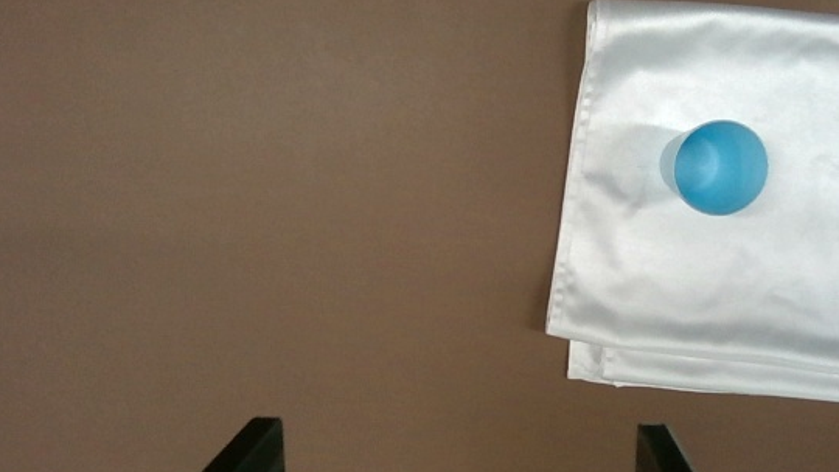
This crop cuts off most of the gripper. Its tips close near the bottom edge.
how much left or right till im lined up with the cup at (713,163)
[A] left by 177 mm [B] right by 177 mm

B

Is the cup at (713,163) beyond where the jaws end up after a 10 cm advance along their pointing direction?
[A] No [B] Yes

B

